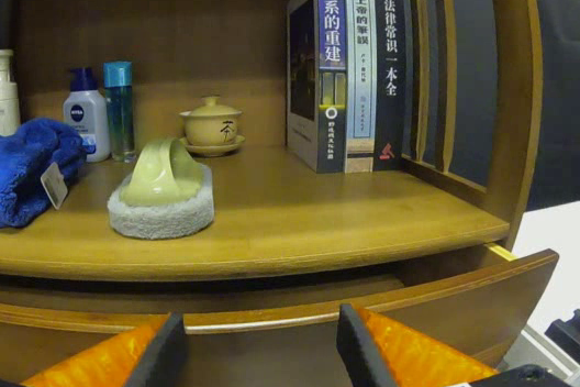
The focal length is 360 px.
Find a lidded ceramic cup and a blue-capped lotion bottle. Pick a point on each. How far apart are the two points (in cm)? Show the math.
Lidded ceramic cup: pixel (213, 124), depth ≈ 44.6 cm
Blue-capped lotion bottle: pixel (86, 114), depth ≈ 42.4 cm
Gap across the image ≈ 16.8 cm
Depth gap = 44.6 - 42.4 = 2.2 cm
Distance = √(gap across the image² + depth gap²) = √(16.8² + 2.2²) = 16.9 cm
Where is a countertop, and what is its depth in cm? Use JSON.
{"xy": [312, 224], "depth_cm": 24.7}
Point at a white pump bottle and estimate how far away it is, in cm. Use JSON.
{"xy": [4, 94], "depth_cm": 38.8}
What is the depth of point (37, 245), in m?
0.207
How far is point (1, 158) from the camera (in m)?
0.220
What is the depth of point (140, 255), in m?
0.204
